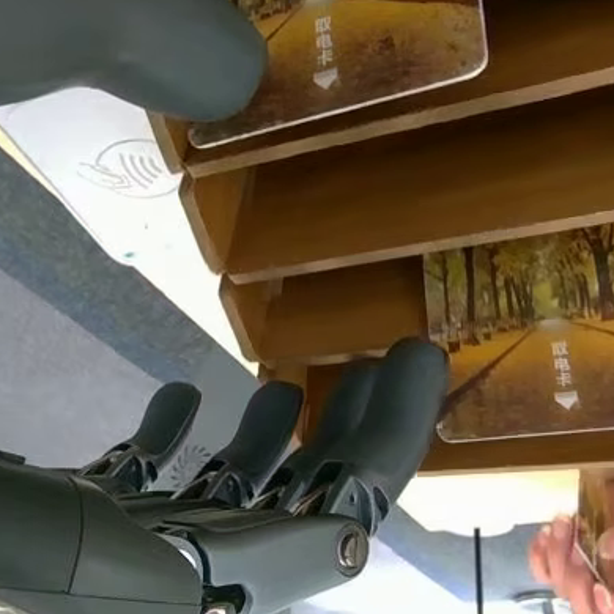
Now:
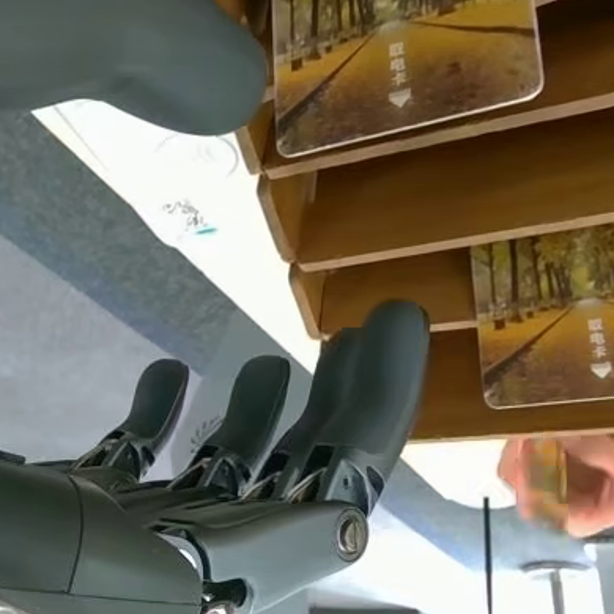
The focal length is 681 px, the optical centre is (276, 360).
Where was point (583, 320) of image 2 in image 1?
[546, 343]
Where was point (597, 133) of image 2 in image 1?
[559, 129]
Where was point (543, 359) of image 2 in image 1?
[502, 387]
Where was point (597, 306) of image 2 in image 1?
[561, 327]
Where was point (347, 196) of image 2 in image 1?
[284, 201]
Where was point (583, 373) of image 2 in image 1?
[546, 403]
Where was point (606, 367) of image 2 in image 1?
[572, 397]
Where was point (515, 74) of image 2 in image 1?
[455, 49]
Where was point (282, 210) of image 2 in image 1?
[208, 213]
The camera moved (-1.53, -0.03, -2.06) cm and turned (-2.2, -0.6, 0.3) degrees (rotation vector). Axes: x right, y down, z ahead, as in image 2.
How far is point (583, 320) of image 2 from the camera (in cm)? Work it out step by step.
Match in image 1: (546, 343)
Lens distortion: small
With the camera's turn undone = (546, 343) rotated by (2.2, 0.6, -0.3) degrees = (555, 315)
Disparity in x = 555 - 583 = -28 px
Pixels from centre = 555 - 276 = 279 px
Depth = (focal length · move right - pixels from centre · move ahead) / disparity = (681 · (-1.53) - 279 · (-2.06)) / (-28) = (-1041.93 - (-574.74)) / (-28) = -467.19 / (-28) = 16.7 cm
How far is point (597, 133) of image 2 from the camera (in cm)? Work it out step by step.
Match in image 1: (559, 129)
Lens distortion: small
With the camera's turn undone = (559, 129) rotated by (2.2, 0.6, -0.3) degrees = (570, 97)
Disparity in y = 97 - 133 = -36 px
Pixels from centre = 97 - 360 = -263 px
Depth = (focal length · move down - pixels from centre · move ahead) / disparity = (681 · (-0.03) - (-263) · (-2.06)) / (-36) = (-20.43 - 541.78) / (-36) = -562.21 / (-36) = 15.6 cm
